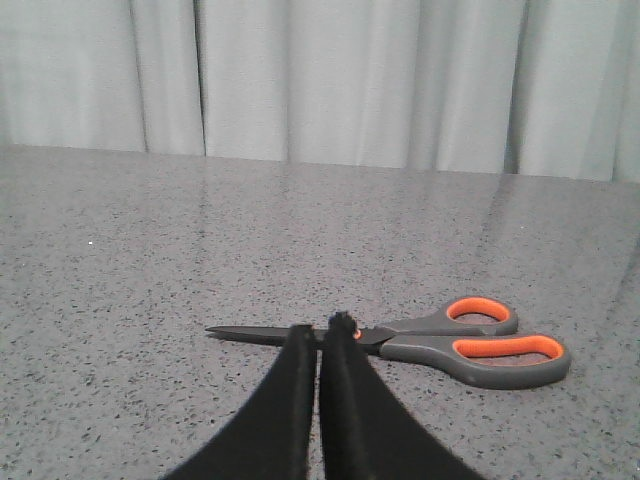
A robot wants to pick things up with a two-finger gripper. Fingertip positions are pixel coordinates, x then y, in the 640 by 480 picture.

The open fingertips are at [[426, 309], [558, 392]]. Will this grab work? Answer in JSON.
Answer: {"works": true}

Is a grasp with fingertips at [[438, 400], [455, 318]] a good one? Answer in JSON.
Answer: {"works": false, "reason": "finger_hits_object"}

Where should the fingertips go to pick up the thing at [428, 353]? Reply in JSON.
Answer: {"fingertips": [[415, 310], [529, 403]]}

